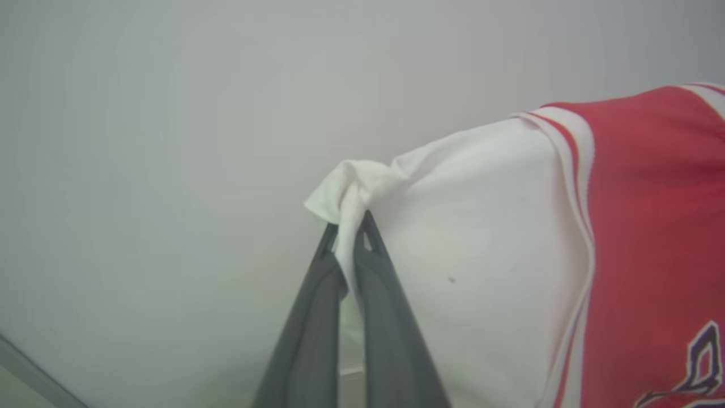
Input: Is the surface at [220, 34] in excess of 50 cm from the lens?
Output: No
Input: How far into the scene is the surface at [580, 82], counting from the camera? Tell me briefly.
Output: Approximately 35.0 cm.
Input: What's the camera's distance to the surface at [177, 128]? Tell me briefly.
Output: Close to 33.9 cm.
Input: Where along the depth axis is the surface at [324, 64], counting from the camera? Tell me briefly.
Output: 33.9 cm.
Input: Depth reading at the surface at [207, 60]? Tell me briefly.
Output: Close to 31.9 cm.
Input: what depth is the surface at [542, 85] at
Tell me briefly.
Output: 35.4 cm.
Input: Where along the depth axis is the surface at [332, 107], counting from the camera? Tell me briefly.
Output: About 36.3 cm from the camera.
